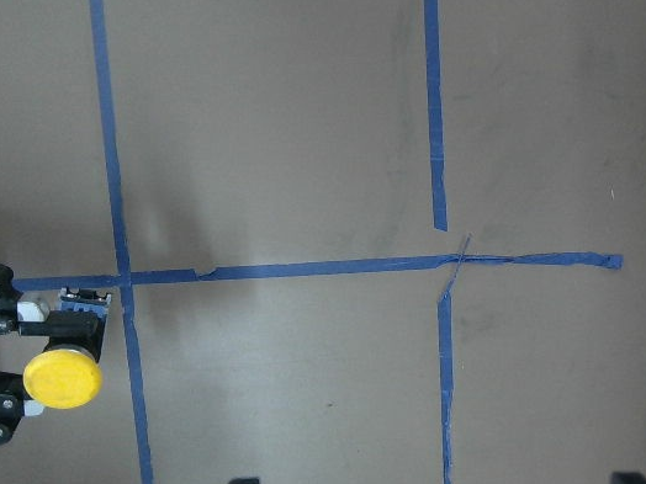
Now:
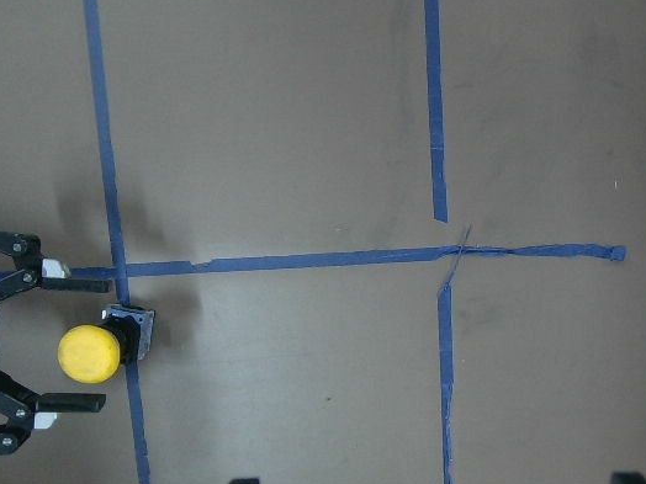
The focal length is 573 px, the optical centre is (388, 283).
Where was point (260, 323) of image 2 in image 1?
[263, 330]
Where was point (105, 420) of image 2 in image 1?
[108, 426]
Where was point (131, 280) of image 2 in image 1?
[135, 287]
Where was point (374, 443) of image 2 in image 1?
[374, 449]
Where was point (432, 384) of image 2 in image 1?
[432, 391]
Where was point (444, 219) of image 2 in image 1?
[444, 228]
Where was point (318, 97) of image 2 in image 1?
[320, 109]
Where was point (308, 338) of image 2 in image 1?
[310, 344]
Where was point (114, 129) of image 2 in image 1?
[119, 140]
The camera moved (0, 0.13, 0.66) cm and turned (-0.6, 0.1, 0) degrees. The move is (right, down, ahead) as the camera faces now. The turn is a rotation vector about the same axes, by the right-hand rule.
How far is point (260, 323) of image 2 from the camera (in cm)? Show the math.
In image 1: (263, 330)
Lens distortion: small
With the camera's turn undone = (263, 330) rotated by (0.6, -0.1, 0) degrees = (262, 324)
Shift in x = 262 − 260 = 2 px, too small to triangulate
Estimated depth ≈ 43.3 cm
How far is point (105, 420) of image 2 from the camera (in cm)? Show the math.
In image 1: (108, 426)
Lens distortion: small
With the camera's turn undone = (108, 426) rotated by (0.6, -0.1, 0) degrees = (107, 420)
Shift in x = 107 − 105 = 2 px, too small to triangulate
Estimated depth ≈ 44.7 cm
